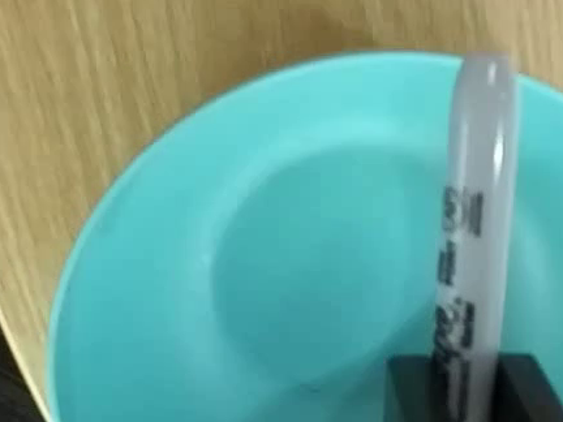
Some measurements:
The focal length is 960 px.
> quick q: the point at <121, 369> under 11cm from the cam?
nope
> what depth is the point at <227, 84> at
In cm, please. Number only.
28.7
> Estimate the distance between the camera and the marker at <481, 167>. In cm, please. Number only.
15.4
